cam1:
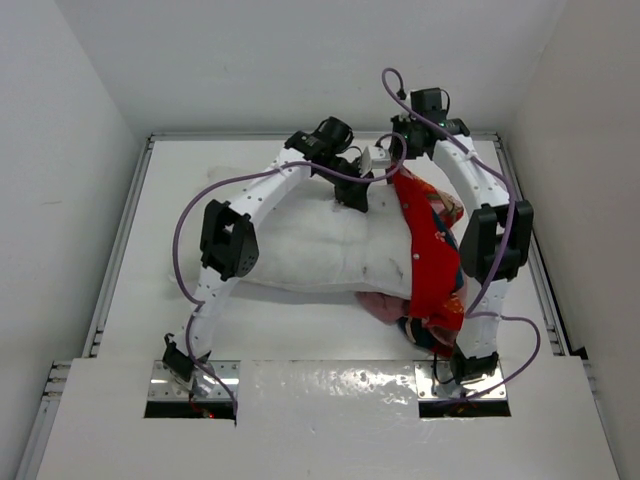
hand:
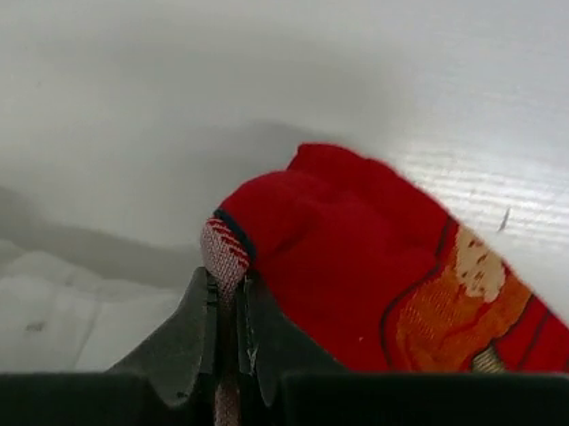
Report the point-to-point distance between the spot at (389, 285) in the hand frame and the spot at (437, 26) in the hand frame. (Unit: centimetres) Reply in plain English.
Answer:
Straight line: 14.5 centimetres.
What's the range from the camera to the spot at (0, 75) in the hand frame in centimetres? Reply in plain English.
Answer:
Maybe 32.2 centimetres.
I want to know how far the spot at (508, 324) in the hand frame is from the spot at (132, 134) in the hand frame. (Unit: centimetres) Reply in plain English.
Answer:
About 23.5 centimetres apart.
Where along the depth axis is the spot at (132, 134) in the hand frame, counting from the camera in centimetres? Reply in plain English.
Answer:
31.7 centimetres from the camera.
